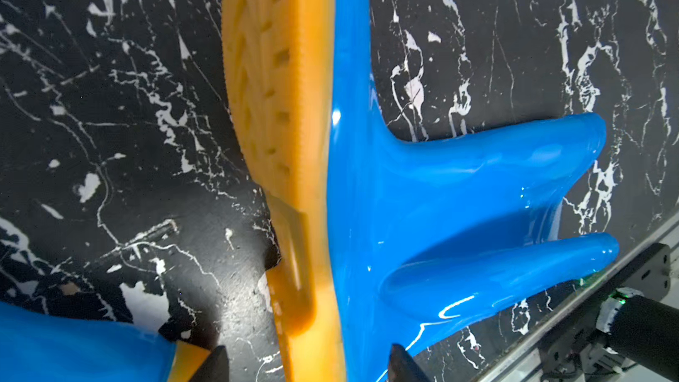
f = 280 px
- Where's the boot at (x=459, y=218) relative to the claw, left or right?
- Right for the boot at (x=459, y=218).
- The boot at (x=459, y=218) — how far ahead of the fingertips along the approach axis? No need to be exact.
- 121 millimetres forward.
